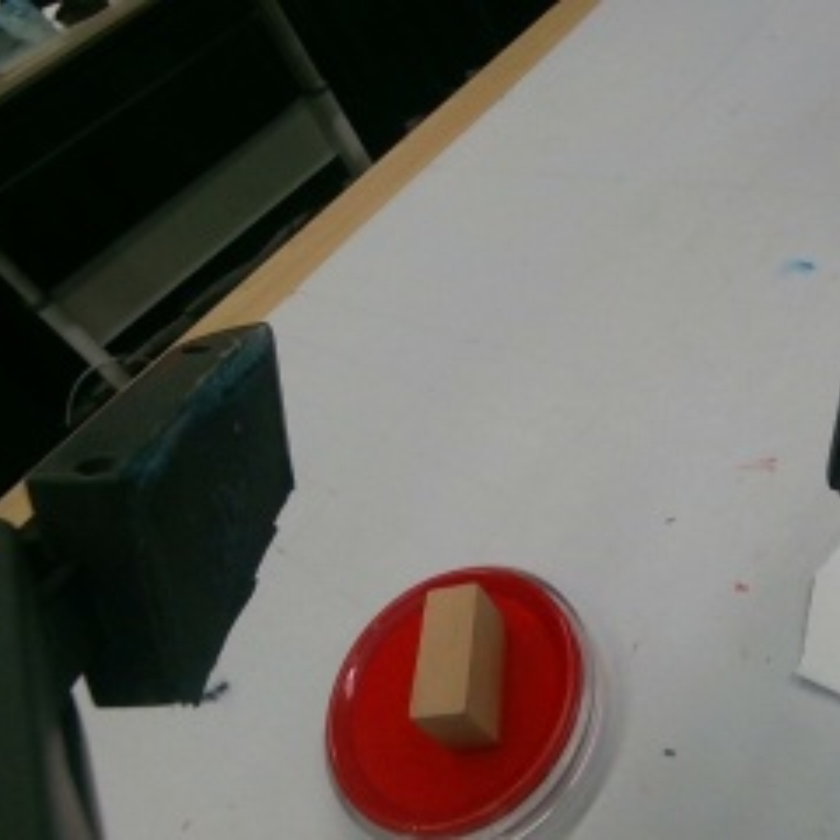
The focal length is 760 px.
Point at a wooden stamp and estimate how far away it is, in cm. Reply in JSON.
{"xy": [456, 666], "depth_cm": 18.5}
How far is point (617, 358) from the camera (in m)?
0.294
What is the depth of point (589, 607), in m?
0.227
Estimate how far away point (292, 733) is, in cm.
23.6
